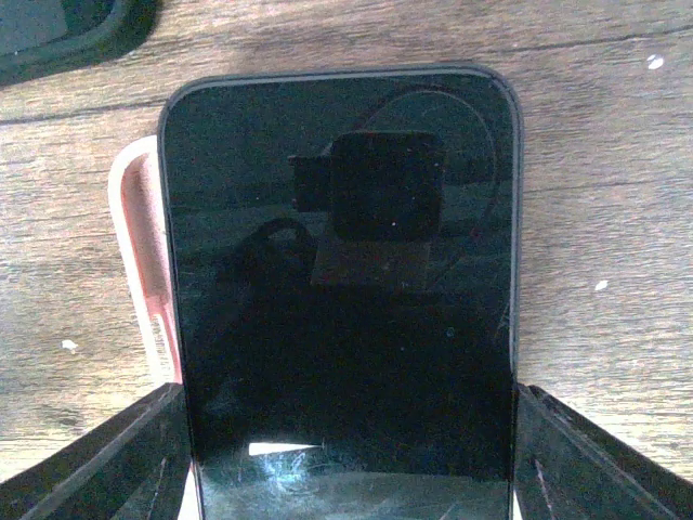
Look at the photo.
I'd like the distance from the camera to point 653,354. Use cm.
10.4 cm or so.
Compute the depth of point 69,157 in camera coordinates. Use cm.
Somewhere near 11.0 cm.
is point 105,327 behind point 627,145 depth-wise
Yep.
Estimate the camera's range to point 367,397. Use cm.
8.8 cm or so.
From where the camera stands, is point 43,93 or point 236,159 closer?
Point 236,159.
Roughly how far is point 367,397 from point 105,327 in the actual scene? Use cm.
Roughly 8.3 cm.
